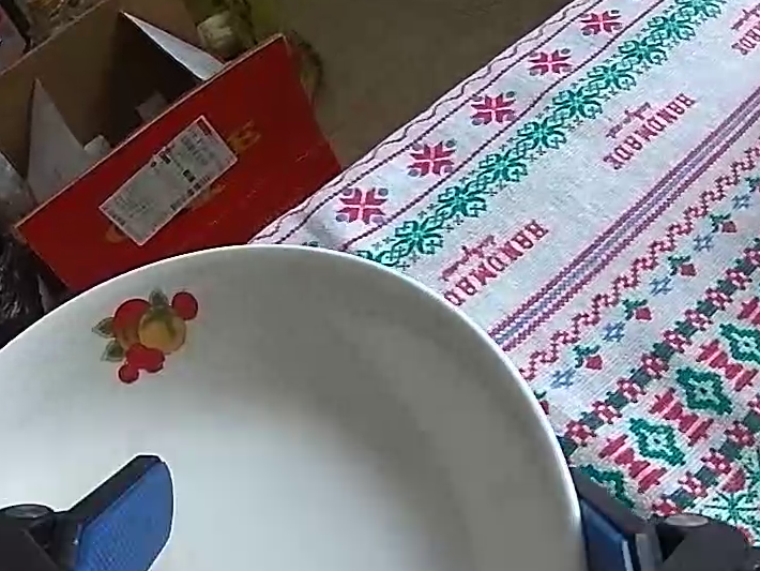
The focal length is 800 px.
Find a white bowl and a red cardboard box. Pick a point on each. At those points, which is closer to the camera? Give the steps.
White bowl: pixel (375, 526), depth ~ 14.9 cm
Red cardboard box: pixel (238, 148), depth ~ 76.0 cm
Compare the depths: 14.9 < 76.0
Closer: white bowl
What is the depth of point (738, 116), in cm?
22.6
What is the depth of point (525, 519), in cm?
12.7
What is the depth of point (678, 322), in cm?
19.2
